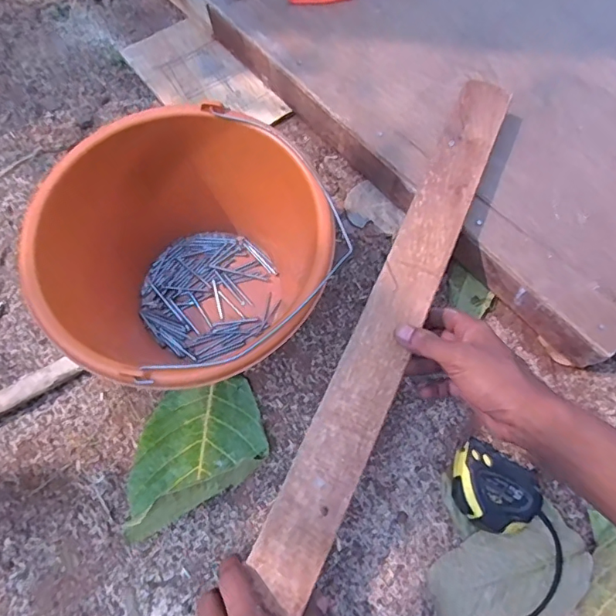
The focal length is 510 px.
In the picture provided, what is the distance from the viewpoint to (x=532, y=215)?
1.744 ft

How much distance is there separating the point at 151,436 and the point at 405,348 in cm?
26.9

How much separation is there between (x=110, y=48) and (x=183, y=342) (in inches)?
18.23

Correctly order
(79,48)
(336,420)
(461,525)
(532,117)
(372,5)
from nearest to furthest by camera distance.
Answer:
(336,420) < (461,525) < (532,117) < (372,5) < (79,48)

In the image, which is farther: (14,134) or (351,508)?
(14,134)

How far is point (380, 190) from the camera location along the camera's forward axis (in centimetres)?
62.2

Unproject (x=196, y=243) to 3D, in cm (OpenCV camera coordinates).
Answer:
(-13.0, -7.7, 59.5)

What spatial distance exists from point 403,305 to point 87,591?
38.6cm

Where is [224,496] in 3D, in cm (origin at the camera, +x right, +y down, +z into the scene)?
(-8.1, 18.3, 51.5)

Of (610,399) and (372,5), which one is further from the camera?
(372,5)

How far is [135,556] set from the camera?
49.3cm

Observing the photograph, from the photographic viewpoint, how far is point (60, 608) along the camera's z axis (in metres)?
0.480

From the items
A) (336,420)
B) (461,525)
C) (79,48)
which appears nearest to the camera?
(336,420)

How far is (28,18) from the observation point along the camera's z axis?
740 millimetres

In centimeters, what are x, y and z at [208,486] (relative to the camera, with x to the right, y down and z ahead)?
(-8.7, 15.5, 45.9)

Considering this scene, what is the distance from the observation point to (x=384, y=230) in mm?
617

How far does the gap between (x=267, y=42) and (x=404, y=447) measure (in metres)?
0.506

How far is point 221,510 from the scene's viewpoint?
50.9 centimetres

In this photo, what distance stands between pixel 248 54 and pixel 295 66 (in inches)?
3.68

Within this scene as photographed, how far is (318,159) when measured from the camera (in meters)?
0.646

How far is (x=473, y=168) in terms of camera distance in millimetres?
510

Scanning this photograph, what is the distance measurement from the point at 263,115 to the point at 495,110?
0.963ft
